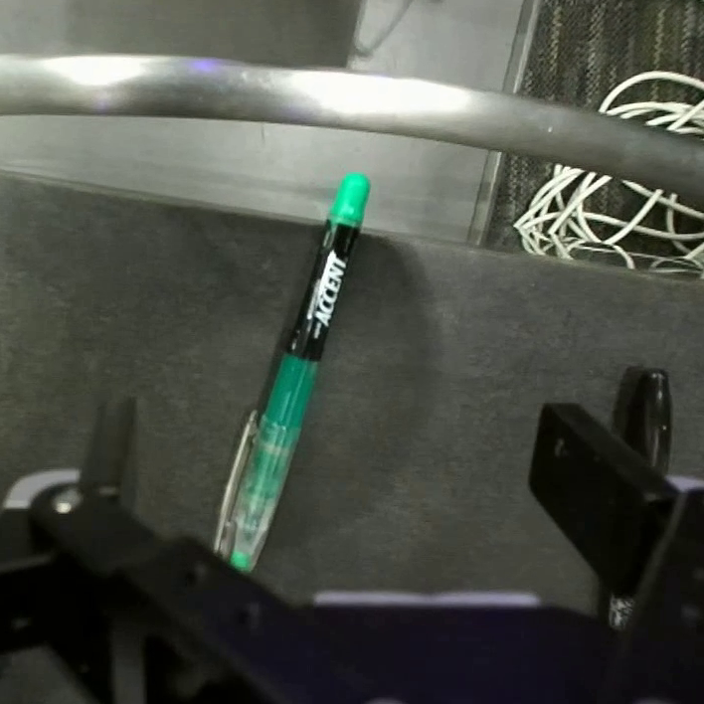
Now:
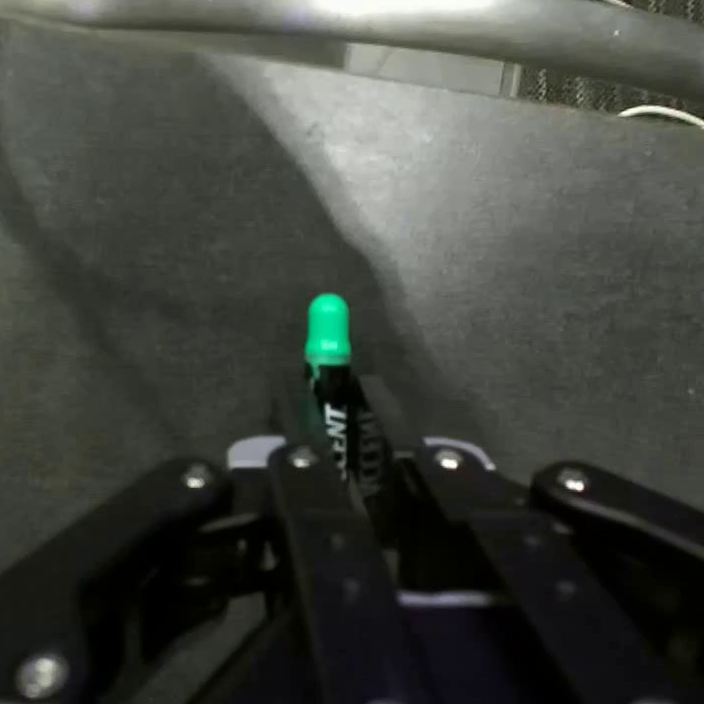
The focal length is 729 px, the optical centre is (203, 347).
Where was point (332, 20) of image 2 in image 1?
[305, 116]
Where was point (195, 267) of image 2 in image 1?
[175, 368]
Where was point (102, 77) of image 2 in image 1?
[105, 225]
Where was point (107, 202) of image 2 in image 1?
[109, 319]
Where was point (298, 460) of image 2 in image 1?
on the gripper
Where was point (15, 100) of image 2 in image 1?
[38, 243]
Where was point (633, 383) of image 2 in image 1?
[514, 456]
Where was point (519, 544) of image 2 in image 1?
on the gripper
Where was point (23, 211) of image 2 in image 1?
[45, 325]
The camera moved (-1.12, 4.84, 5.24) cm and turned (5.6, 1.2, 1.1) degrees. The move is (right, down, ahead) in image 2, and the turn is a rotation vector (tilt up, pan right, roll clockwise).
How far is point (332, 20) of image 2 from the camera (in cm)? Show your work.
Same point in image 1: (305, 116)
Lens distortion: small
Corrected for the turn = (305, 116) rotated by (-5.6, -1.2, -1.1) degrees = (283, 191)
Parallax in y = 191 - 20 = 171 px
Pixels from centre = 191 - 347 = -156 px
Depth = (focal length * move down - pixels from centre * move ahead) / parallax = (729 * 4.84 - (-156) * 5.24) / 171 = (3528.36 - (-817.44)) / 171 = 4345.8 / 171 = 25.4 cm
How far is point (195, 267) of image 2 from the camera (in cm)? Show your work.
Same point in image 1: (175, 368)
Lens distortion: small
Corrected for the turn = (175, 368) rotated by (-5.6, -1.2, -1.1) degrees = (161, 440)
Parallax in y = 440 - 267 = 173 px
Pixels from centre = 440 - 347 = 93 px
Depth = (focal length * move down - pixels from centre * move ahead) / parallax = (729 * 4.84 - 93 * 5.24) / 173 = (3528.36 - 487.32) / 173 = 3041.04 / 173 = 17.6 cm
